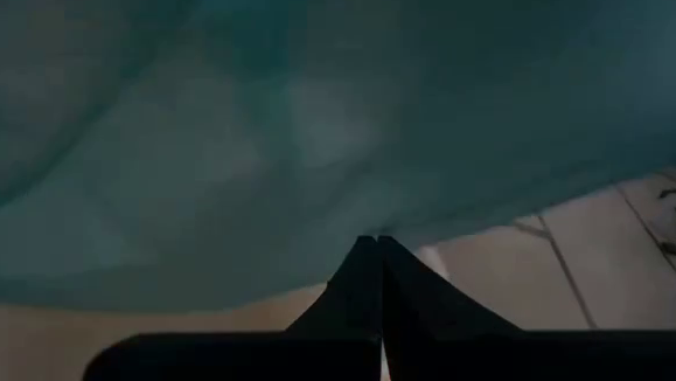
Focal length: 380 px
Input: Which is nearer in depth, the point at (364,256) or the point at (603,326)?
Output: The point at (364,256).
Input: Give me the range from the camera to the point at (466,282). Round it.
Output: Approx. 6 feet.
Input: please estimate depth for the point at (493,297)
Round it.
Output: Approx. 6 feet.
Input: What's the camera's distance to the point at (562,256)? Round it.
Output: Approx. 8 feet.
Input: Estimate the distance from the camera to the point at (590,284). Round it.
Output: Approx. 8 feet.
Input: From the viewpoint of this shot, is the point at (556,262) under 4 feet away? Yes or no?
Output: No.
